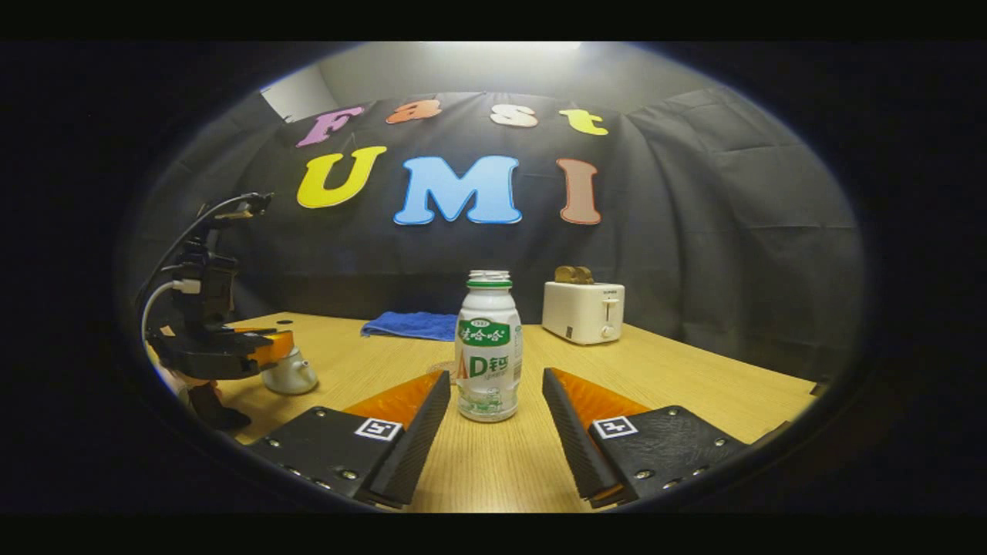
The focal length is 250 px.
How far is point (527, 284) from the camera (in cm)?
67.9
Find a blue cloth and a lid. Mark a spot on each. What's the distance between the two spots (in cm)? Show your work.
Blue cloth: at (422, 324), depth ≈ 56.9 cm
Lid: at (484, 278), depth ≈ 20.7 cm
Gap across the image ≈ 16.7 cm
Depth gap = 56.9 - 20.7 = 36.2 cm
Total distance = √(gap across the image² + depth gap²) = √(16.7² + 36.2²) = 39.9 cm
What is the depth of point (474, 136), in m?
0.642
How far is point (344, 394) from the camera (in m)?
0.247
